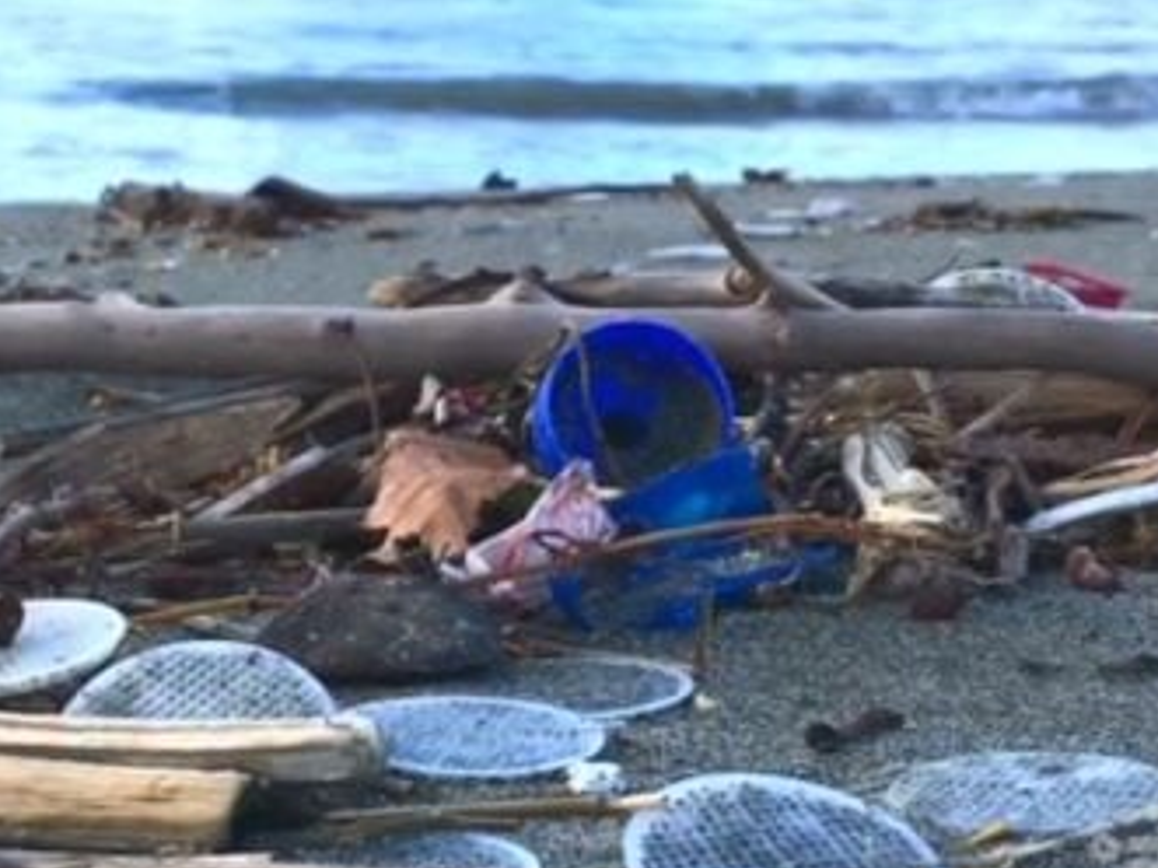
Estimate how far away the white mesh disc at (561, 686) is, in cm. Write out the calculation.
Edge pixels: (457, 684), (686, 704)
True size ≈ 28.3 cm
Size in the image = √((686 − 457)² + (704 − 684)²) = 230 px
Focal length ≈ 2550 px
Depth = focal length × true size ÷ size in the image = 2550 × 28.3 ÷ 230 = 313.8 cm
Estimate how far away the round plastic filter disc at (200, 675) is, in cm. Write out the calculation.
Edge pixels: (64, 705), (337, 705)
True size ≈ 30.6 cm
Size in the image = 337 − 64 = 273 px
Depth = focal length × true size ÷ size in the image = 2550 × 30.6 ÷ 273 = 285.8 cm
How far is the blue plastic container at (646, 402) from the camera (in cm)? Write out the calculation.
Edge pixels: (527, 415), (737, 415)
True size ≈ 30.5 cm
Size in the image = 737 − 527 = 210 px
Depth = focal length × true size ÷ size in the image = 2550 × 30.5 ÷ 210 = 370.4 cm
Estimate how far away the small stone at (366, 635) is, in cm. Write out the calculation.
Edge pixels: (258, 631), (505, 632)
True size ≈ 31.0 cm
Size in the image = √((505 − 258)² + (632 − 631)²) = 247 px
Depth = focal length × true size ÷ size in the image = 2550 × 31.0 ÷ 247 = 320.0 cm
